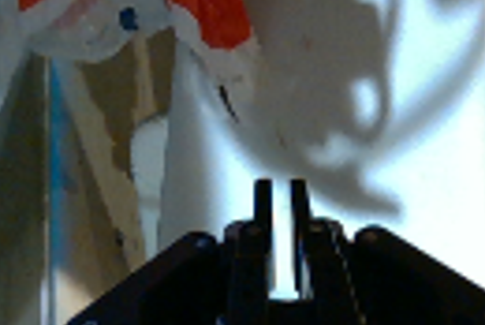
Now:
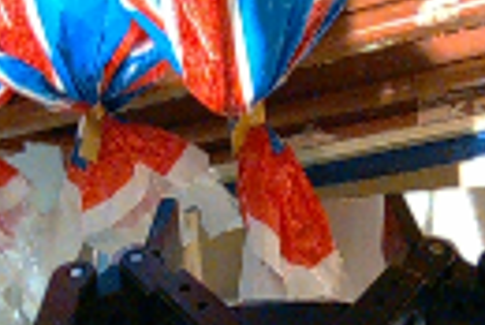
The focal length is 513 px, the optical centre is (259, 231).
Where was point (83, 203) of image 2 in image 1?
[20, 4]
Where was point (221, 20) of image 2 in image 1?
out of view
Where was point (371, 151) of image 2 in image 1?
out of view
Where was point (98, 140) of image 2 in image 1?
out of view
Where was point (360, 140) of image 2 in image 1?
out of view
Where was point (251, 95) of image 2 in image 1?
out of view
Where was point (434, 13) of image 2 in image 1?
out of view
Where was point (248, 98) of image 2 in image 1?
out of view
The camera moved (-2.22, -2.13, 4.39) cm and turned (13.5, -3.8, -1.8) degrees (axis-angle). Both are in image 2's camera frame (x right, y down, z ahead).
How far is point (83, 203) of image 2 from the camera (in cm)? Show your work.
Same point in image 1: (20, 4)
Lens distortion: too large to triangulate
Depth by eye: about 31.0 cm
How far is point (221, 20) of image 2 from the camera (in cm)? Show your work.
Same point in image 1: out of view, so can't triangulate
Depth by eye: about 19.8 cm
